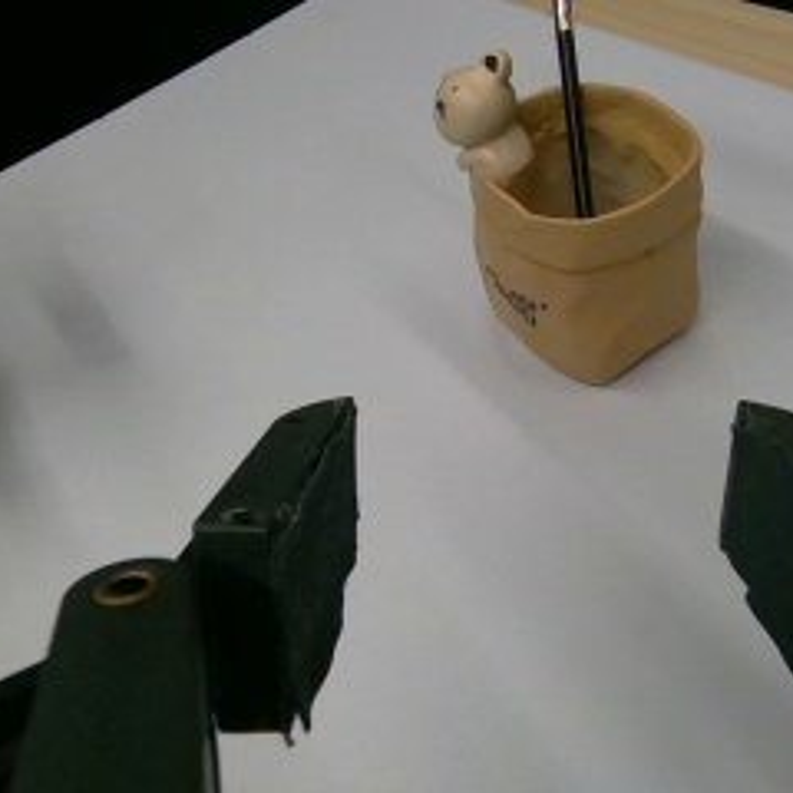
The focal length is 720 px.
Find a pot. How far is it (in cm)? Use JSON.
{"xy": [589, 249], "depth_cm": 21.1}
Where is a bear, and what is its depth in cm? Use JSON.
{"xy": [484, 110], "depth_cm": 21.8}
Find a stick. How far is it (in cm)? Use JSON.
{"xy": [573, 104], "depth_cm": 23.4}
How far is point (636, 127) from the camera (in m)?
0.244
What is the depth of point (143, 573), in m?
0.067
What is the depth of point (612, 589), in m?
0.214
